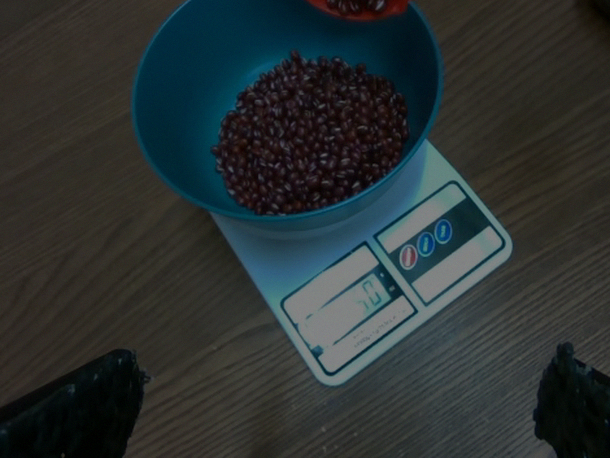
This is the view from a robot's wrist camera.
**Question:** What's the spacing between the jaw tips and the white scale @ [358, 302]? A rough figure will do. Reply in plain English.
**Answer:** The white scale @ [358, 302] is 17cm away.

